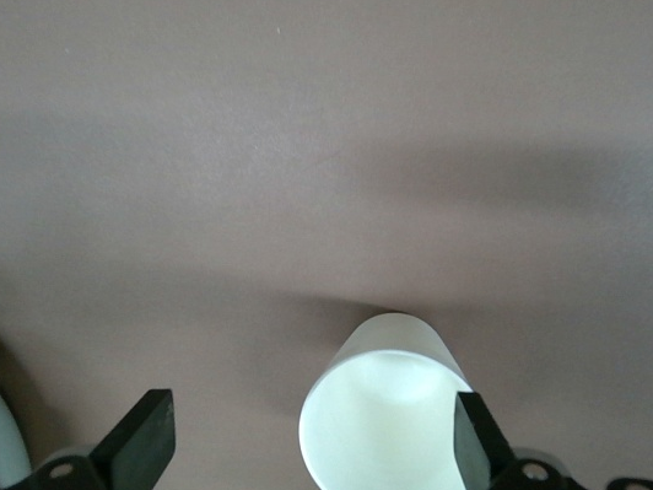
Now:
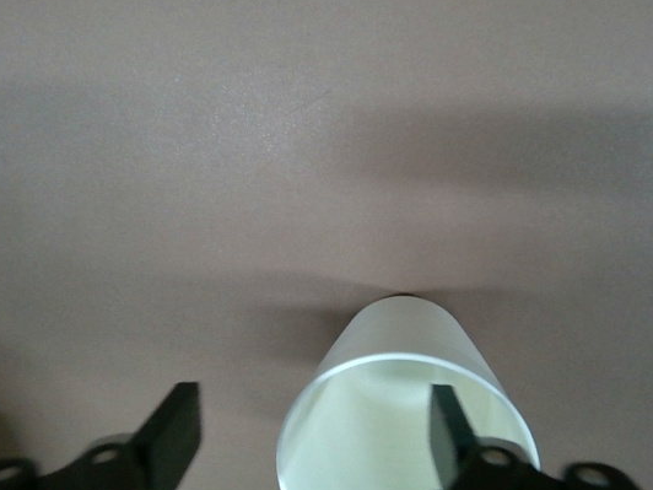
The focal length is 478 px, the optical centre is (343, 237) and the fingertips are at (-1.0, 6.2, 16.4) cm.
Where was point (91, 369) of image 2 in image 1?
[136, 366]
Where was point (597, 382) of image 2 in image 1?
[551, 383]
